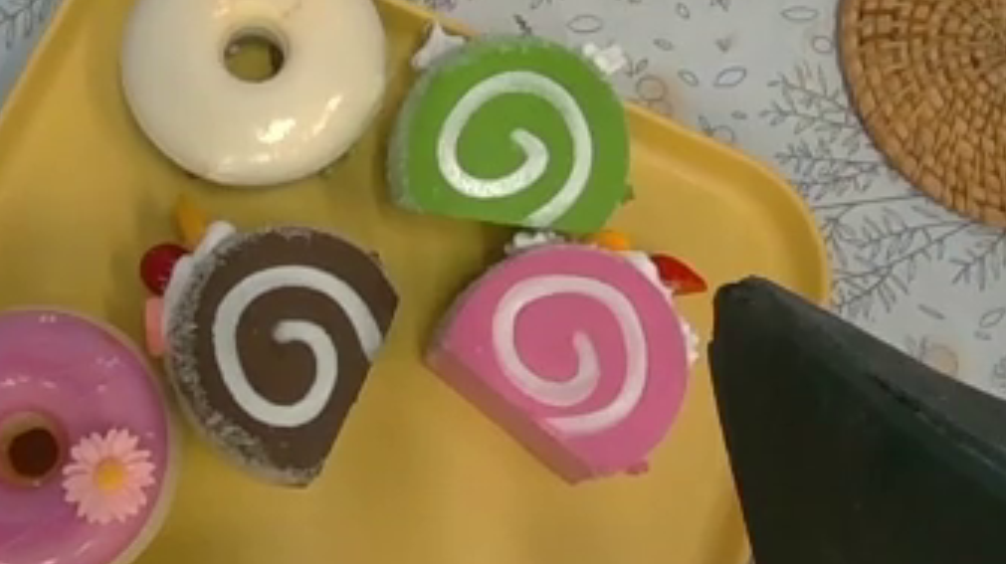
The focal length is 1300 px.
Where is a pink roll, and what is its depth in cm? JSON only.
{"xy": [565, 353], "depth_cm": 31.0}
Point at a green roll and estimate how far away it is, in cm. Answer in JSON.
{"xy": [511, 138], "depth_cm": 32.1}
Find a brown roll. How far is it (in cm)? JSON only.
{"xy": [279, 347], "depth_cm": 30.3}
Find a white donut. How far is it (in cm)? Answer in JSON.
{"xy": [255, 55], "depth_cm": 35.6}
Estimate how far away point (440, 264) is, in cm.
34.4
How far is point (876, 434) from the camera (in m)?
0.103
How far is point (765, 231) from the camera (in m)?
0.359
